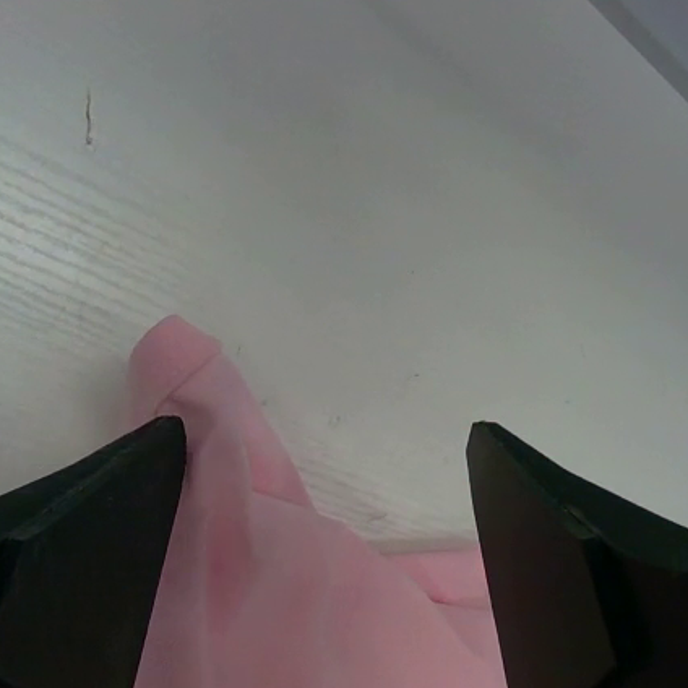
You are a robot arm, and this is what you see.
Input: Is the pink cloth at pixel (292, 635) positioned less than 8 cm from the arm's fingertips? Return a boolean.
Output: False
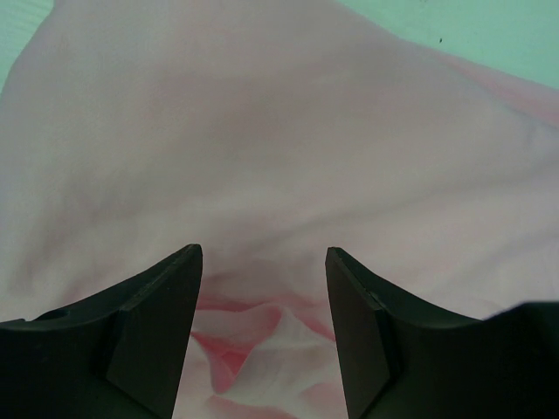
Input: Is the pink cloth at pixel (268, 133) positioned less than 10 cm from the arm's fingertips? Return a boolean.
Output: True
